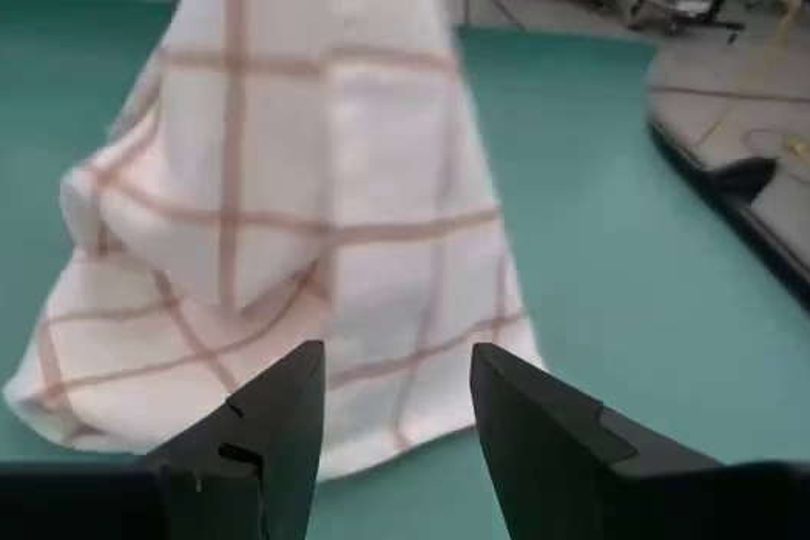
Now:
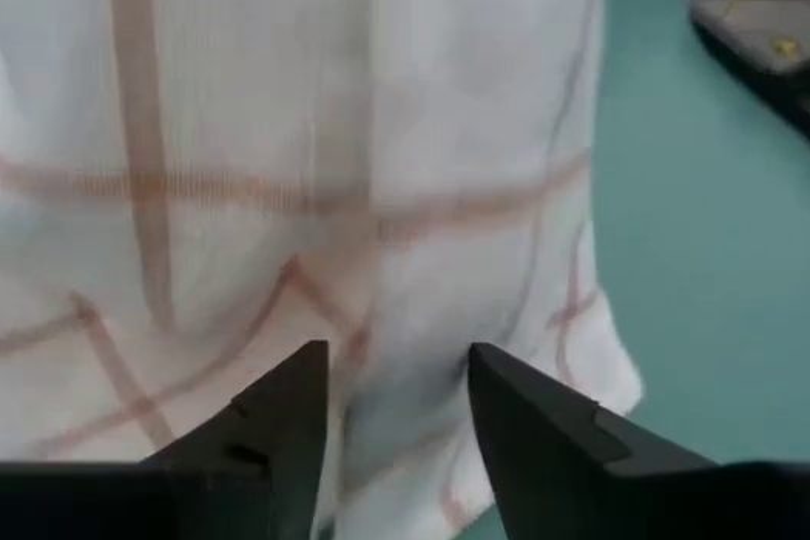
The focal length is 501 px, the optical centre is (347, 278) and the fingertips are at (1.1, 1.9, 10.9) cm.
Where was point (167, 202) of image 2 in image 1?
[238, 229]
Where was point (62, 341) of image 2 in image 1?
[155, 317]
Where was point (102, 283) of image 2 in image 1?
[194, 277]
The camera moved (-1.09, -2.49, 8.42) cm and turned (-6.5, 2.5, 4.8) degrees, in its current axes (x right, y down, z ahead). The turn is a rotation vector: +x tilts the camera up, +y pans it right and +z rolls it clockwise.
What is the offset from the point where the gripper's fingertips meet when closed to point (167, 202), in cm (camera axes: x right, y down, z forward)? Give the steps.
In image 1: (238, 229)
Lens distortion: small
Corrected for the turn = (238, 229) rotated by (6.5, -2.5, -4.8) degrees = (207, 181)
Disparity in x = 207 - 167 = 40 px
Pixels from centre = 207 - 347 = -140 px
Depth = (focal length × move right - pixels from centre × move ahead) / disparity = (501 × (-1.09) - (-140) × 8.42) / 40 = (-546.09 - (-1178.8)) / 40 = 632.71 / 40 = 15.8 cm
Right of the camera = (x - centre x) × depth / focal length = (167 - 347) × 15.8 / 501 = -5.7 cm
Down from the camera = (y - centre y) × depth / focal length = (202 - 278) × 15.8 / 501 = -2.4 cm
Offset = (right, down, depth) - fingertips = (-5.7, -2.4, 15.8) - (1.1, 1.9, 10.9) = (-6.8, -4.3, 4.9) cm
Between the fingers? no
